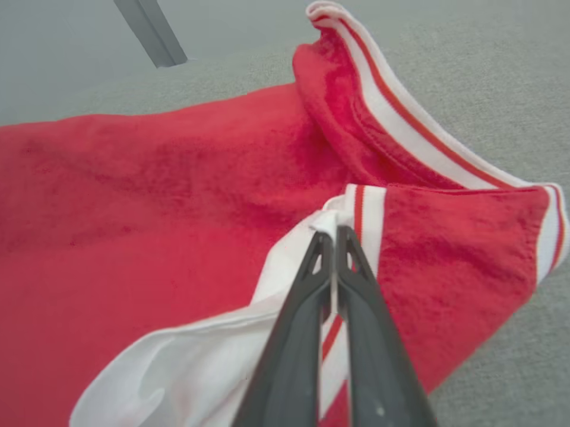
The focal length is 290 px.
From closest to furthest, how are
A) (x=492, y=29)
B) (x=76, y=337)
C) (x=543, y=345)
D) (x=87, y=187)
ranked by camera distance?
1. (x=543, y=345)
2. (x=76, y=337)
3. (x=87, y=187)
4. (x=492, y=29)

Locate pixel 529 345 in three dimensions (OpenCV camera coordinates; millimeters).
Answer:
(100, 54, 106)

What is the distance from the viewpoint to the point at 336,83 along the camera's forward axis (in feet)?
0.45

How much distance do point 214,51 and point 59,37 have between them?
0.29 metres

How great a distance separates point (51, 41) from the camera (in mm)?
602

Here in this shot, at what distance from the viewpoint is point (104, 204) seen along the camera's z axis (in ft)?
0.59

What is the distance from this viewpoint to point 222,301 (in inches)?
5.79

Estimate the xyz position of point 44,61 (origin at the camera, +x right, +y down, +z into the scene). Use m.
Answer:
(-0.487, -0.311, 0.635)

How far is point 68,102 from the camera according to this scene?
0.34 meters

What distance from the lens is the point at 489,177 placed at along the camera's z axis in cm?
12.2

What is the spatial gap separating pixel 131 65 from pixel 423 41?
1.993 feet

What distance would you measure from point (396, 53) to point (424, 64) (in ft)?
0.10

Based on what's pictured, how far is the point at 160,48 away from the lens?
61.2 centimetres

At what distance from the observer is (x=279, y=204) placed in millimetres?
150

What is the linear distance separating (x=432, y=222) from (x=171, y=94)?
0.27 meters

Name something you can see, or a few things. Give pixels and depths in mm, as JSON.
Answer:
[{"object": "garment", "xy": [120, 196], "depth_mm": 176}]

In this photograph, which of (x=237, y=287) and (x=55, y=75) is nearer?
(x=237, y=287)

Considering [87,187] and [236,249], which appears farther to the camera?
[87,187]
